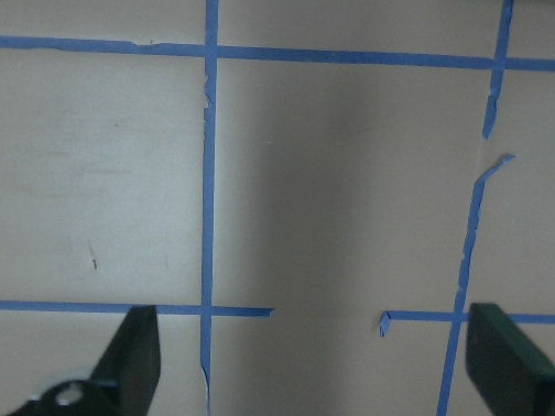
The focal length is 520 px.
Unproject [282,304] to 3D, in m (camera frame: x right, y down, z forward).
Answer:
(0.005, 0.091, 0.491)

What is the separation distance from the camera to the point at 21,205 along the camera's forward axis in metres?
0.452

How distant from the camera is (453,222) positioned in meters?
0.471

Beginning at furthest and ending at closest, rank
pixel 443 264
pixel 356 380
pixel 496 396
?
pixel 356 380
pixel 443 264
pixel 496 396

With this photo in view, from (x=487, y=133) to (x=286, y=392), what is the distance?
312 millimetres

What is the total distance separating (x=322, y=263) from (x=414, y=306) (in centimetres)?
10.1

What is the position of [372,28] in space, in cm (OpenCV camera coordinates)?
(7.8, -14.7, 41.7)

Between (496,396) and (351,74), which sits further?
(351,74)

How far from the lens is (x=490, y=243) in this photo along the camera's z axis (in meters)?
0.478

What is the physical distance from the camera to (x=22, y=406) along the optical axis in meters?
0.515

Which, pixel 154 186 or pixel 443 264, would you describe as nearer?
pixel 154 186

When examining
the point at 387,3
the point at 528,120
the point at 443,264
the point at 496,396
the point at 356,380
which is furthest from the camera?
the point at 356,380

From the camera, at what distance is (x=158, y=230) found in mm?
464

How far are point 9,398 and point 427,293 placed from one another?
422mm

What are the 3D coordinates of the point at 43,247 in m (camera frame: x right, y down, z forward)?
(-0.211, 0.035, 0.465)

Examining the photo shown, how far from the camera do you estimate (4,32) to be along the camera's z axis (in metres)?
0.408

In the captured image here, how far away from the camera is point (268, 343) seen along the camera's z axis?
503mm

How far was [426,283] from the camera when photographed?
1.603 feet

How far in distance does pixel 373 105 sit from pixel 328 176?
72 millimetres

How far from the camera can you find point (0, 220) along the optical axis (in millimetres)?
456

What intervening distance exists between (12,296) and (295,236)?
26.9 centimetres

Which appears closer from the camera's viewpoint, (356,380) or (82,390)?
(82,390)

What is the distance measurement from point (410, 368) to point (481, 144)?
0.229m
